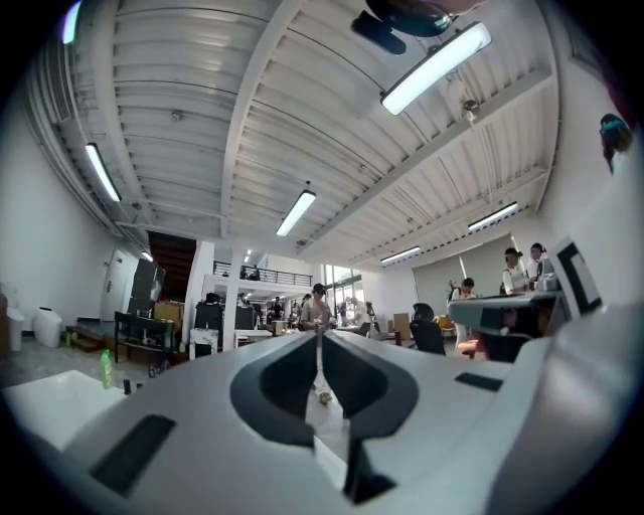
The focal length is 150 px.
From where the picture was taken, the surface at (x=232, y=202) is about 2.264m away.
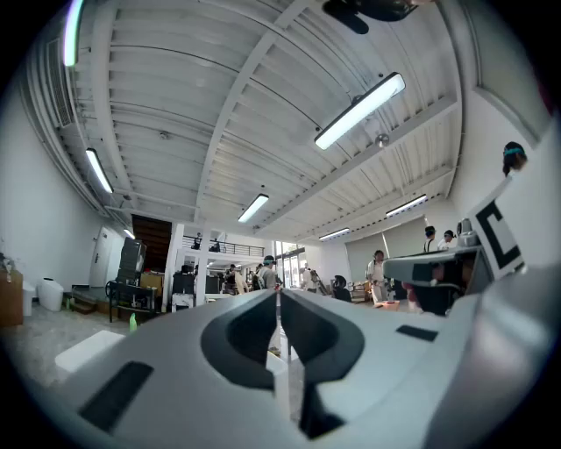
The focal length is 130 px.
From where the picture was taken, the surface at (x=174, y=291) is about 2.663m away.
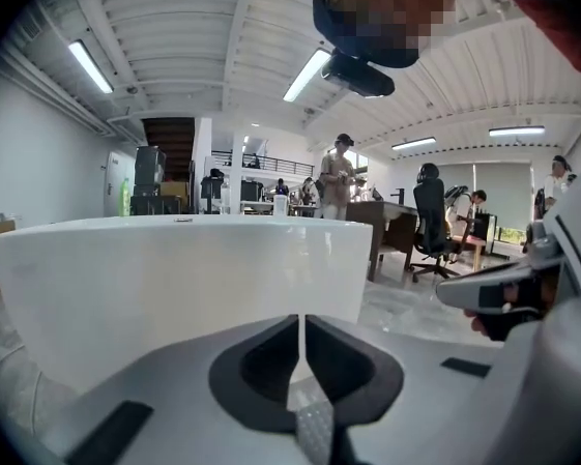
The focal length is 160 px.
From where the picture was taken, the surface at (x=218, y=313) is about 0.333m away.
